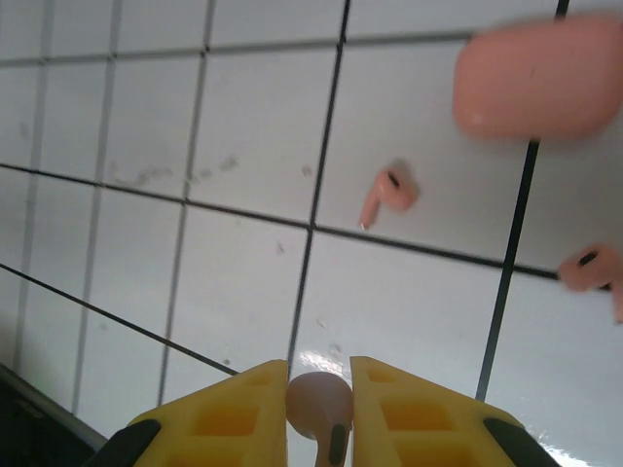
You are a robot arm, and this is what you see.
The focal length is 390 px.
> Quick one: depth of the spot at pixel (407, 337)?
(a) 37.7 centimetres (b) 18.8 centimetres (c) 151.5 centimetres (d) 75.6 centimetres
(b)
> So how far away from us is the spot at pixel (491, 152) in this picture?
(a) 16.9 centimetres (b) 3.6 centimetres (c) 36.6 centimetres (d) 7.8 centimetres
(a)
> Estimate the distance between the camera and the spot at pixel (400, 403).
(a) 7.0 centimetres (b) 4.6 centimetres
(a)
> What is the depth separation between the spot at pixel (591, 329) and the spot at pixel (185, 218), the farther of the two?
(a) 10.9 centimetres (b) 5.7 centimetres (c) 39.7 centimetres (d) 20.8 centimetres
(a)
